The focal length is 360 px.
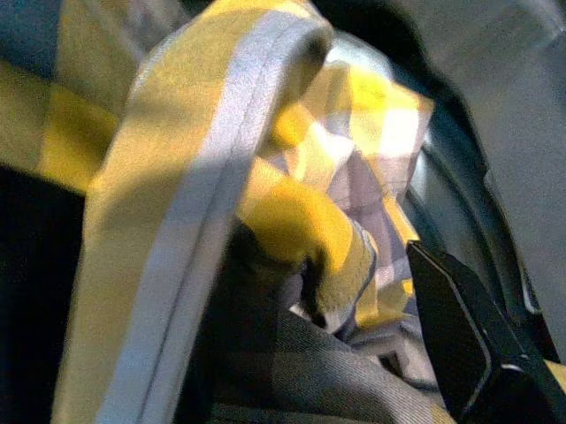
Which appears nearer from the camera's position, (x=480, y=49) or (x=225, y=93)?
(x=225, y=93)

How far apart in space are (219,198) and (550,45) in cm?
23.0

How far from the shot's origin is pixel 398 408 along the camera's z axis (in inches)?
3.18

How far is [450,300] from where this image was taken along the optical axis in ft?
0.27

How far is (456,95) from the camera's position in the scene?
10.78 inches

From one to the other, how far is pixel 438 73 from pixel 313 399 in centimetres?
25.6

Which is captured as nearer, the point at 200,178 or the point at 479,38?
the point at 200,178

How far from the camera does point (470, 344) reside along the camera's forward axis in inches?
2.93

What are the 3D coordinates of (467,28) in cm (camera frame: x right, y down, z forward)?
(12.0, -11.6, 23.3)

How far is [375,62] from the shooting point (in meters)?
0.26

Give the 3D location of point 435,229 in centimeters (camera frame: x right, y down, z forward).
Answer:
(14.1, 2.1, 33.3)

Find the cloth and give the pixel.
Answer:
(264, 202)

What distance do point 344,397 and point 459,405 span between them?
0.03 m

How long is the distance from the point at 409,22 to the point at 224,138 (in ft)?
0.74

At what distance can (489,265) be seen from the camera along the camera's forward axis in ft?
1.03

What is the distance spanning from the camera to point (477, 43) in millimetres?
236

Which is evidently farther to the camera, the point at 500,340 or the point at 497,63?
the point at 497,63

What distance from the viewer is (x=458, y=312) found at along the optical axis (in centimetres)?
7.9
